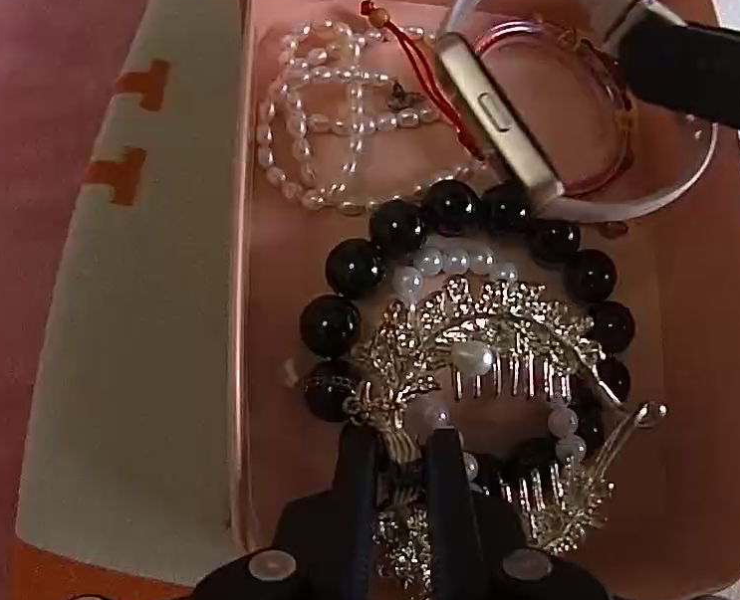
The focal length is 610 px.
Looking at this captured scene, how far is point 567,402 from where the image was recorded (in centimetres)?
15.1

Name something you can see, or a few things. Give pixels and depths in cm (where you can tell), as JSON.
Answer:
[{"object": "gold smartwatch", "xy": [500, 120], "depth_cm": 11.7}, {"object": "pearl necklace", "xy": [311, 120]}, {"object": "red string bracelet", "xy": [429, 81]}, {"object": "black bead bracelet", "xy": [341, 261]}, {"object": "pink tray", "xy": [737, 291], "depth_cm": 14.0}]

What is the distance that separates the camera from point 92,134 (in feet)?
0.94

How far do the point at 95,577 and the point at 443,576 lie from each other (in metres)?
0.11

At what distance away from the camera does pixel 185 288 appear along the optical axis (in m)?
0.16

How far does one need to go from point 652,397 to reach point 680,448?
0.059 feet

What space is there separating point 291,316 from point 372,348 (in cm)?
2.3

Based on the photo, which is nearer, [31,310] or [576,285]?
[576,285]

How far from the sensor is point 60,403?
0.15 meters

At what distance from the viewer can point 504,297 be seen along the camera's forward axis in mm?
155

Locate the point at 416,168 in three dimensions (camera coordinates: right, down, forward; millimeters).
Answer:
(13, -36, 165)

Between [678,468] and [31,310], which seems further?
[31,310]

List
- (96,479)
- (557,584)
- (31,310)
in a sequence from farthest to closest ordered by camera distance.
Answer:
(31,310), (96,479), (557,584)

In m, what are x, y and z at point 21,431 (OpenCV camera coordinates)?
(-0.170, 0.065, 0.258)

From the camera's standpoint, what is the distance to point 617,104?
17.8 cm

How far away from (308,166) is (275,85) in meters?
0.02

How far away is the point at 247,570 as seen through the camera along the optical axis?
8.0cm

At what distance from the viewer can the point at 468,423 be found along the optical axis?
0.15m
